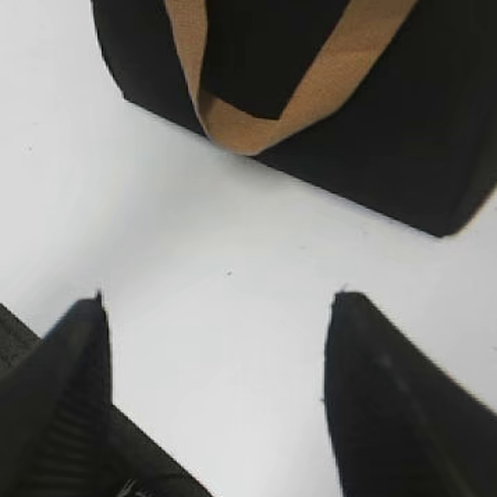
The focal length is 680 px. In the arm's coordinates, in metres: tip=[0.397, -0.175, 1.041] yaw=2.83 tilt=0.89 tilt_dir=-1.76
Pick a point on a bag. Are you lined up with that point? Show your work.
Bag: pixel (366, 46)
Where the gripper would land, going straight down: (292, 476)
Error right in the picture ≈ 0.050 m
Error up in the picture ≈ 0.164 m
Picture right, in the arm's axes = (cos(yaw), sin(yaw)) = (cos(2.83), sin(2.83)) = (-0.952, 0.307)
Picture up, in the arm's axes = (-sin(yaw), cos(yaw)) = (-0.307, -0.952)
Move = error right × picture right + error up × picture up = 0.050 × (-0.952, 0.307) + 0.164 × (-0.307, -0.952) = (-0.098, -0.141) m
New position = tip + move = (0.397, -0.175) + (-0.098, -0.141) = (0.299, -0.316) m
Length of the move = √((-0.098)² + (-0.141)²) = 0.172 m
Lined up (within 0.02 m)? 0.172 ≥ 0.02, so no
